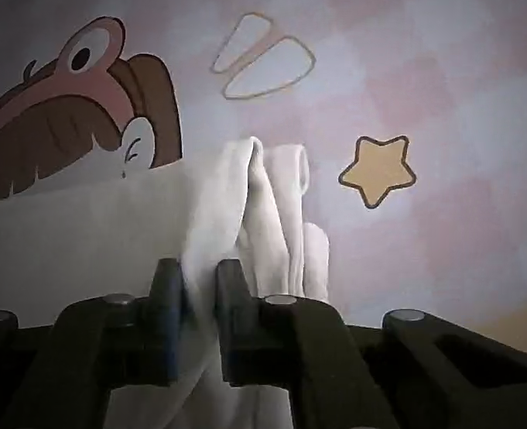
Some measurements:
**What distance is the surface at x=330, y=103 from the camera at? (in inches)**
8.0 in

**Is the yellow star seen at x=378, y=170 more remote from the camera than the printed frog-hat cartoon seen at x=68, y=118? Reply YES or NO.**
NO

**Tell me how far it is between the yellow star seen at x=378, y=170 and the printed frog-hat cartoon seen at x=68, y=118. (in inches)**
6.5 in

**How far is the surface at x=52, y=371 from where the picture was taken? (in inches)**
2.8 in

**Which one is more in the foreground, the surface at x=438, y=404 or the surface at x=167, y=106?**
the surface at x=438, y=404

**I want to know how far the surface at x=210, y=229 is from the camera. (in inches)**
5.7 in

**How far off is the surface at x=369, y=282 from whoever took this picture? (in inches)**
6.8 in

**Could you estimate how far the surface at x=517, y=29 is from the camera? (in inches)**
7.0 in

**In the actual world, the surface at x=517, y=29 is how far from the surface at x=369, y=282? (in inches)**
3.9 in

